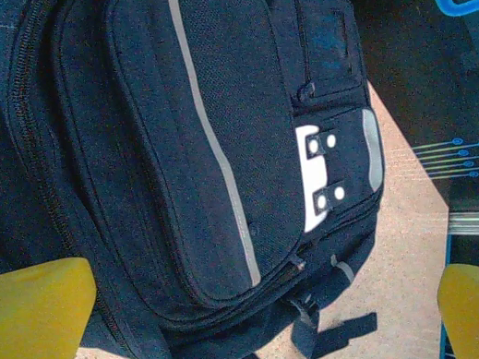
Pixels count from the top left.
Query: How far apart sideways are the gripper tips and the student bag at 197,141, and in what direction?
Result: left: 1.8 inches
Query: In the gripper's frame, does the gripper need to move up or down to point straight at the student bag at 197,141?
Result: down
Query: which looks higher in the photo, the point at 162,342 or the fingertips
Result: the fingertips
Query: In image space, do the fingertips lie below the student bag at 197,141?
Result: yes
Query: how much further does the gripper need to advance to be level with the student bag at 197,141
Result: approx. 5.8 inches
